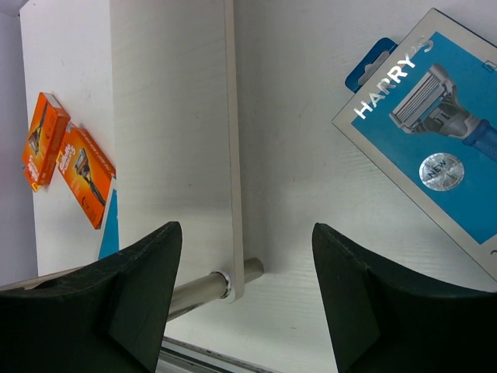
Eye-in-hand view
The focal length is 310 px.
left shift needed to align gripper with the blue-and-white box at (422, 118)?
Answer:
Nope
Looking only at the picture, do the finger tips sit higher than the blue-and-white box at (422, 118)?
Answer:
Nope
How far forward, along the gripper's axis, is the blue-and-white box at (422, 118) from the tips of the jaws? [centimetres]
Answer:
10.8 centimetres
